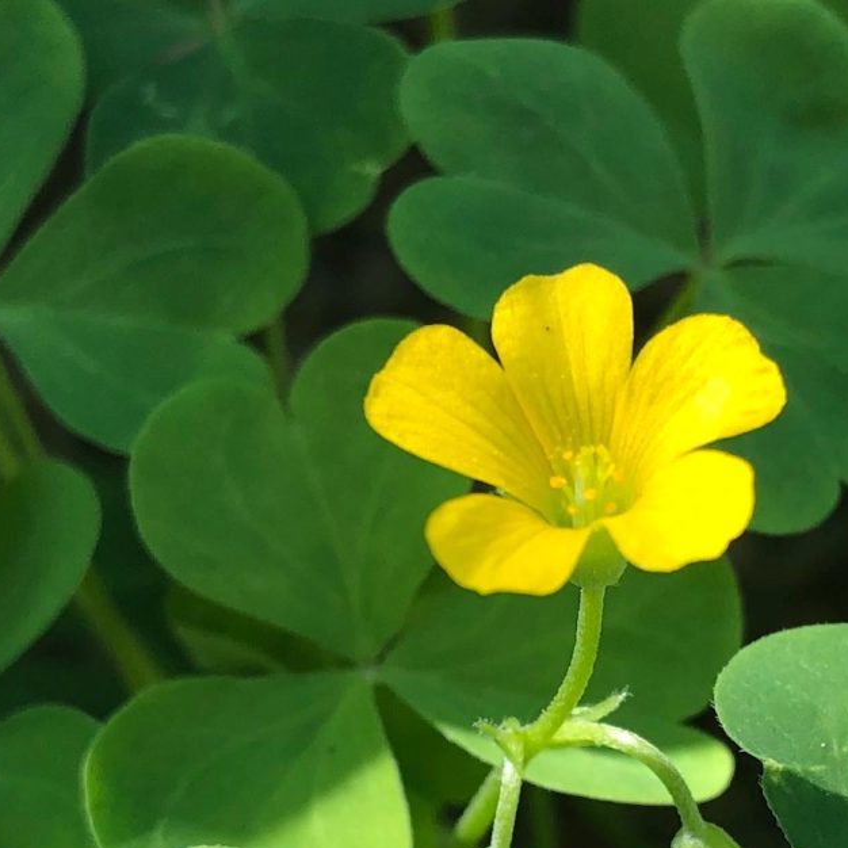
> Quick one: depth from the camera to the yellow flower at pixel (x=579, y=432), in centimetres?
8.1 cm
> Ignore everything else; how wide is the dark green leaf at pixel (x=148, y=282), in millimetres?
12 mm
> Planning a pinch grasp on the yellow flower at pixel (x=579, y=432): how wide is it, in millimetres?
12 mm
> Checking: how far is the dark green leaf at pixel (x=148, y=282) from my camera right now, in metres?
0.096 m
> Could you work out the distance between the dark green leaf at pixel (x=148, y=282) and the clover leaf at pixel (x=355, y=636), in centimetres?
1.6 cm
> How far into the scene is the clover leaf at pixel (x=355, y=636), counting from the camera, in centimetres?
9.4 cm
